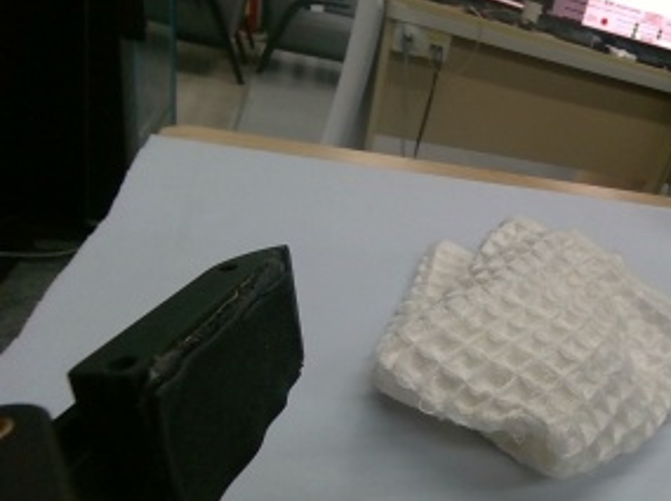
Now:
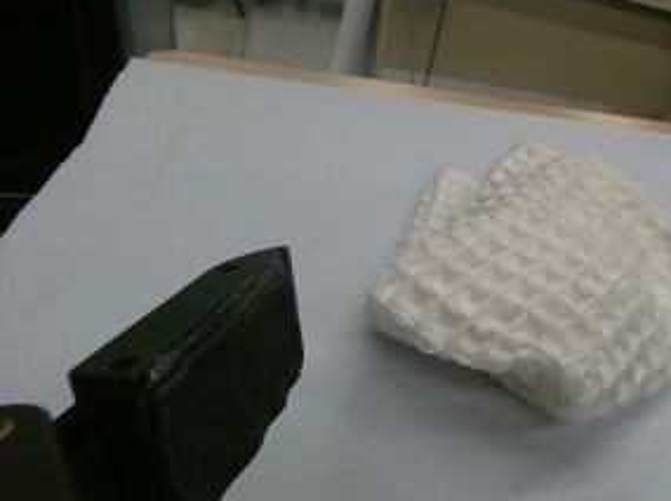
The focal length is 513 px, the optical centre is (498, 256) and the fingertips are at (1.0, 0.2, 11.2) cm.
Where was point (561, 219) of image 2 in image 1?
[546, 291]
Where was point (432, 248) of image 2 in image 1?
[431, 318]
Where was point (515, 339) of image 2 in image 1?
[506, 401]
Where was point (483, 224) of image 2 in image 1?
[477, 296]
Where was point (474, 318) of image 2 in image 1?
[469, 382]
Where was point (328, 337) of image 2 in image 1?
[334, 399]
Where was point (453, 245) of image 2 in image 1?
[450, 315]
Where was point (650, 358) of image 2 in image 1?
[628, 419]
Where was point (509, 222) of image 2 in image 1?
[500, 294]
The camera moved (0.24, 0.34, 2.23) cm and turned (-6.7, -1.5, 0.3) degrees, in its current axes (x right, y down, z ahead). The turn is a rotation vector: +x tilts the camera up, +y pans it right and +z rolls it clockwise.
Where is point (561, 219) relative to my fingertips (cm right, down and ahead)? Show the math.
Match in image 1: (546, 291)
Lens distortion: small
Without the rotation = (546, 291) rotated by (6.7, 1.5, -0.3) degrees = (560, 231)
Parallax in y = 231 - 219 = 12 px
Pixels from centre = 231 - 256 = -25 px
Depth = (focal length * move down - pixels from centre * move ahead) / parallax = (513 * 0.34 - (-25) * 2.23) / 12 = (174.42 - (-55.75)) / 12 = 230.17 / 12 = 19.2 cm
Right of the camera = (x - centre x) * depth / focal length = (561 - 498) * 19.2 / 513 = 2.4 cm
Down from the camera = (y - centre y) * depth / focal length = (219 - 256) * 19.2 / 513 = -1.4 cm
From the fingertips = (right, down, depth) - fingertips = (2.4, -1.4, 19.2) - (1.0, 0.2, 11.2) = (1.4, -1.6, 8.0) cm
Is that point where the fingertips would close? no
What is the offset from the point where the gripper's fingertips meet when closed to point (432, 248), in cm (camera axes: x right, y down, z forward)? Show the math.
Match in image 1: (431, 318)
Lens distortion: small, but the point shifts too little to triangulate reliably
Depth by eye ≈ 16.9 cm
Right of the camera = (x - centre x) * depth / focal length = (432 - 498) * 16.9 / 513 = -2.2 cm
Down from the camera = (y - centre y) * depth / focal length = (248 - 256) * 16.9 / 513 = -0.3 cm
From the fingertips = (right, down, depth) - fingertips = (-2.2, -0.3, 16.9) - (1.0, 0.2, 11.2) = (-3.2, -0.5, 5.7) cm
Is that point where the fingertips would close? no
